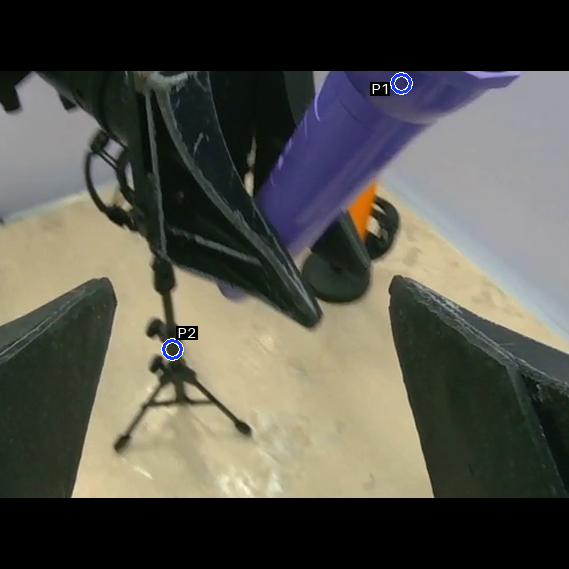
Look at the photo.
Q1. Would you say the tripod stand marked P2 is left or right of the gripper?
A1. Left.

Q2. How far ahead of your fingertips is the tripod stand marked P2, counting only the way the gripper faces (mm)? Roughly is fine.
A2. 190 millimeters.

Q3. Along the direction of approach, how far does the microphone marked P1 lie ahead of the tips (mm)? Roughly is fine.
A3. 28 millimeters.

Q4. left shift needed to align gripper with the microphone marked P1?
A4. No.

